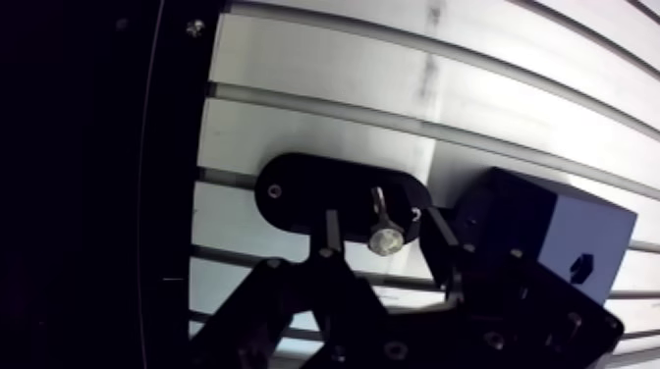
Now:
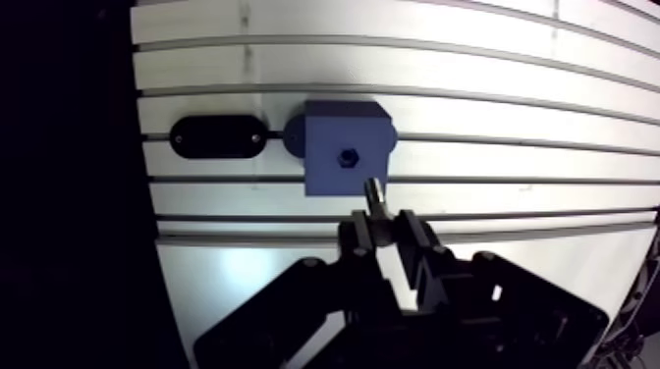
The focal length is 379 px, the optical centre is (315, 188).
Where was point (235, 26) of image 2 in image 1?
[419, 18]
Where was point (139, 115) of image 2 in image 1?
[204, 130]
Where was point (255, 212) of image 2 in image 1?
hidden
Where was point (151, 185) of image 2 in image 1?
[193, 261]
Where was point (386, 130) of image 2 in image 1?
[629, 231]
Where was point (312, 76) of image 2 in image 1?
[511, 130]
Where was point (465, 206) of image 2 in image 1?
hidden
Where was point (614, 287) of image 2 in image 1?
out of view
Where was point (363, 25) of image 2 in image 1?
[578, 74]
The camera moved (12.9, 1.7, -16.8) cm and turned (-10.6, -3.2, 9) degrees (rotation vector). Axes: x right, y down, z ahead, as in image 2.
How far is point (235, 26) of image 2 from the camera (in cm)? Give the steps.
In image 1: (419, 18)
Lens distortion: too large to triangulate
Estimated depth ≈ 34.0 cm
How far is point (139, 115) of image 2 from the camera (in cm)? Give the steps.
In image 1: (204, 130)
Lens distortion: too large to triangulate
Estimated depth ≈ 37.2 cm
